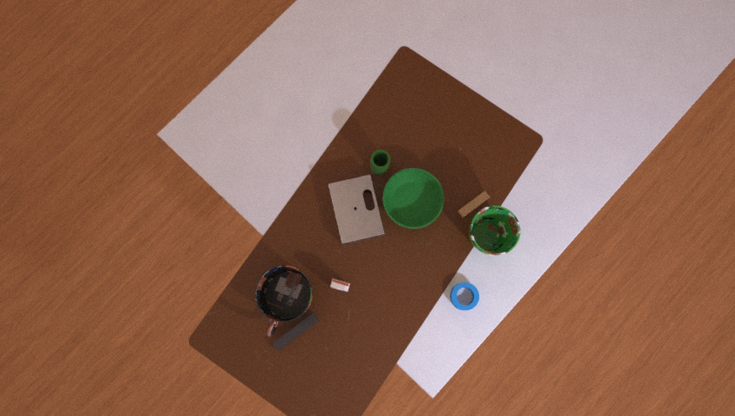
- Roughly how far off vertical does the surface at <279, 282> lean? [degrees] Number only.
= 90
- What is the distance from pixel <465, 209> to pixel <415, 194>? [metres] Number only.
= 0.095
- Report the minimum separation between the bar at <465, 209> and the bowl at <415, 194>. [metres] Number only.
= 0.036
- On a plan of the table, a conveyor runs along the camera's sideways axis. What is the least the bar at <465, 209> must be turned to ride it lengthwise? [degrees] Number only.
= 37
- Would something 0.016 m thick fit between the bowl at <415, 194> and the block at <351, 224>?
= nope
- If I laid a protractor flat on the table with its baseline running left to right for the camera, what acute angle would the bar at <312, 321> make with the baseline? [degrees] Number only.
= 36
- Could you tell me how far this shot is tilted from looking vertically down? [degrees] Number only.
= 9
